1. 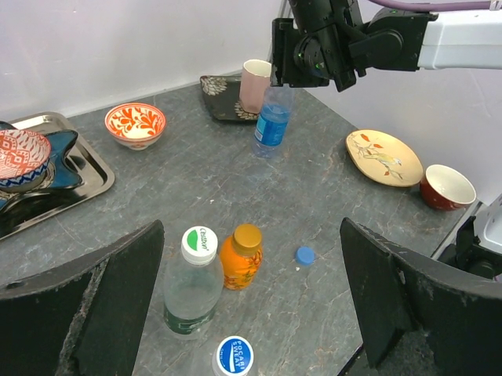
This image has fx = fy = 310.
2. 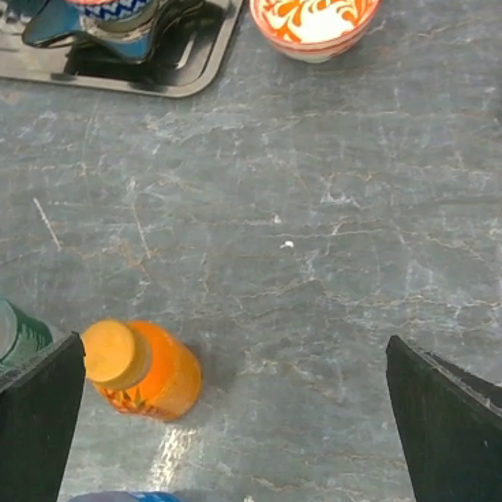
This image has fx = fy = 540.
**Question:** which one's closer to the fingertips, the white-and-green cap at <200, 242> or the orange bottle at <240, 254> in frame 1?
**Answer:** white-and-green cap

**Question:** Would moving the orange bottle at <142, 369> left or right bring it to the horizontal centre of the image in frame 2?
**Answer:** right

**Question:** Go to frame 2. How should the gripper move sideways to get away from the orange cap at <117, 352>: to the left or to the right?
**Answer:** right

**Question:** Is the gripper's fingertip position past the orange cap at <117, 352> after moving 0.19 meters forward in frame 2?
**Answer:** yes

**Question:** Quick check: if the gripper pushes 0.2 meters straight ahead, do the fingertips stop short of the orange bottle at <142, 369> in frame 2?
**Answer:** no

